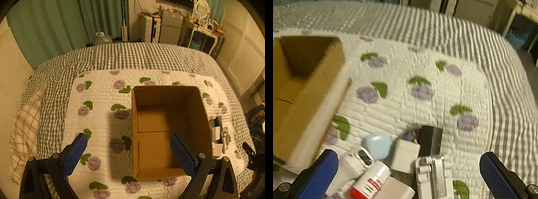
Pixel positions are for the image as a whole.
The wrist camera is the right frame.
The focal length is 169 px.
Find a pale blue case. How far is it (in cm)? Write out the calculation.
Pixel: (378, 144)
Edges: (371, 134), (388, 155)
Apparent size = sqrt((388 - 371)**2 + (155 - 134)**2) = 27 px
Physical size ~ 5.0 cm
Distance = focal length * physical size / apparent size = 169 * 5.0 / 27 = 31.3 cm
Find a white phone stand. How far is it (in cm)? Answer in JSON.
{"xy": [436, 185], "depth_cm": 24.8}
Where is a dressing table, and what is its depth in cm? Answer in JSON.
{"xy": [535, 15], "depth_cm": 115.2}
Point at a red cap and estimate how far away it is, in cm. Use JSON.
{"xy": [360, 195], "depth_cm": 22.2}
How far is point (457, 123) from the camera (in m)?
0.35
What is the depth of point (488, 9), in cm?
152.5
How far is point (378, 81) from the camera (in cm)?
40.0
